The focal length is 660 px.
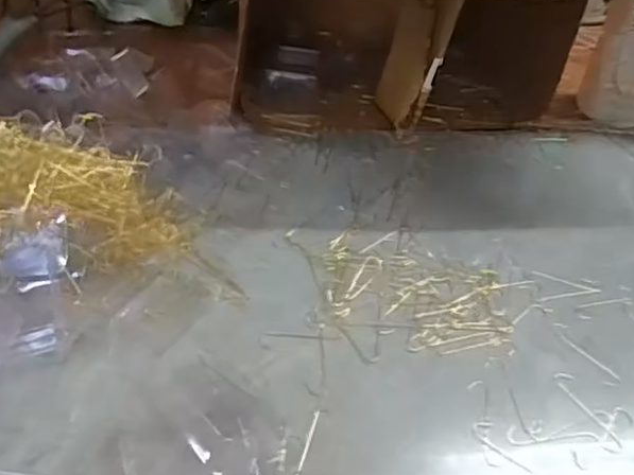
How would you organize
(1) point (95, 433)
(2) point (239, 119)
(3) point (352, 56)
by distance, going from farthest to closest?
(3) point (352, 56)
(2) point (239, 119)
(1) point (95, 433)

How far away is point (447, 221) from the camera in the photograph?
0.62 meters

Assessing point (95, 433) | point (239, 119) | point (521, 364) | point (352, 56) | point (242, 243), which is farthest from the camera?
point (352, 56)

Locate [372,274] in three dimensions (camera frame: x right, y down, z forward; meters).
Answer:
(0.046, 0.030, 0.553)

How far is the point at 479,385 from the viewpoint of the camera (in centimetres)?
48.1

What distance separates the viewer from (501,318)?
0.53 metres

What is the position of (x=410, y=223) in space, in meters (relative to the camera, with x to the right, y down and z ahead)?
(0.086, -0.014, 0.611)

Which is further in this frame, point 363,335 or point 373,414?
point 363,335

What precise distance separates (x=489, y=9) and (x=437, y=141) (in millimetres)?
254

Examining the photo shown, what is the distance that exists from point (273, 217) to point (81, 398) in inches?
8.89

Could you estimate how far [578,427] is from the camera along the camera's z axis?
46.7cm

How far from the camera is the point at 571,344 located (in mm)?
522

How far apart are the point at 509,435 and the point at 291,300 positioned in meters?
0.18

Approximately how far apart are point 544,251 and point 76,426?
1.326ft

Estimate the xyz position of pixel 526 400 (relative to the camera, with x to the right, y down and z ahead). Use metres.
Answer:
(0.150, 0.116, 0.480)

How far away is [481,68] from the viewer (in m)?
0.89

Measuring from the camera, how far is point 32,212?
0.46 meters

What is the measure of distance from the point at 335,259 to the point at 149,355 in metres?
0.17

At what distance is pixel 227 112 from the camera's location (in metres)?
0.68

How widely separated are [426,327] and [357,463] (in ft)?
0.42

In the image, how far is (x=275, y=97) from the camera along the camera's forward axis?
73.2 centimetres

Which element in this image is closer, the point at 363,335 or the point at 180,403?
the point at 180,403
